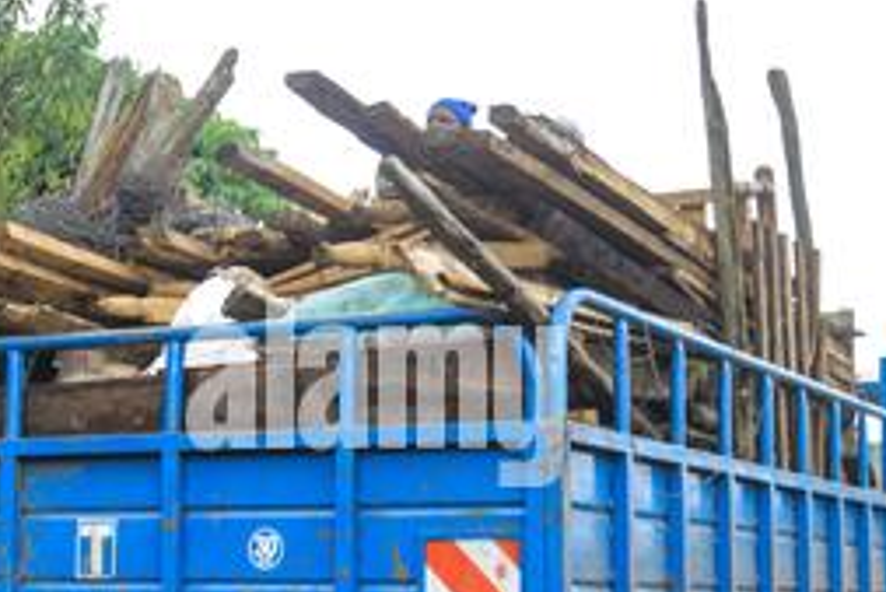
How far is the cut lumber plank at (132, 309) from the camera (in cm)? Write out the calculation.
Opposite edges: (93, 304), (177, 308)
True span ~ 31.8 cm
Span in pixels = sqrt((177 - 93)**2 + (308 - 304)**2) = 84 px
Focal length ~ 1570 px
Distance from the camera = focal length * true span / span in pixels = 1570 * 31.8 / 84 = 594.4 cm
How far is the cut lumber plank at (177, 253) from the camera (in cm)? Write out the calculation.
Opposite edges: (134, 234), (214, 269)
True span ~ 34.9 cm
Span in pixels = sqrt((214 - 134)**2 + (269 - 234)**2) = 87 px
Distance from the camera = focal length * true span / span in pixels = 1570 * 34.9 / 87 = 629.8 cm
